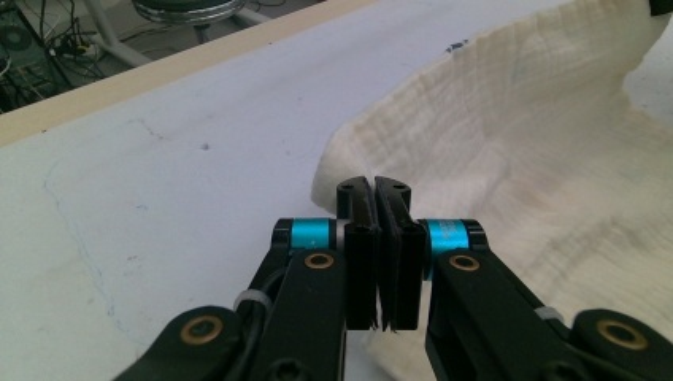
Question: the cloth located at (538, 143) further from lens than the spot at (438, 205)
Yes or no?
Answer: Yes

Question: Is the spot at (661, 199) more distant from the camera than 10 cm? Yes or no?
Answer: Yes

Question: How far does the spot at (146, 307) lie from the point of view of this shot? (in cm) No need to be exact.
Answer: ~17 cm

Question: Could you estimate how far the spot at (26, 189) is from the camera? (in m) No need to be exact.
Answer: ~0.21 m

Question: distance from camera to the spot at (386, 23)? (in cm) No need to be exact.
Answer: ~37 cm

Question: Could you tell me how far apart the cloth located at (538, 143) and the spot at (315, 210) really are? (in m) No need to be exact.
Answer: ~0.16 m

